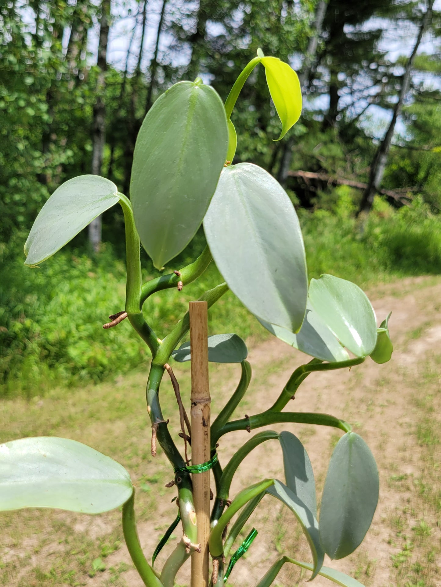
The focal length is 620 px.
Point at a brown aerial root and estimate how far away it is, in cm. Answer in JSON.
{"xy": [182, 411], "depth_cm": 47.4}
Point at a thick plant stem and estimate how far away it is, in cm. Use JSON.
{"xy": [171, 455], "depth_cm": 46.9}
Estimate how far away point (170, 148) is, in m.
0.348
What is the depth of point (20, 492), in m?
0.380
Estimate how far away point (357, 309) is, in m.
0.422
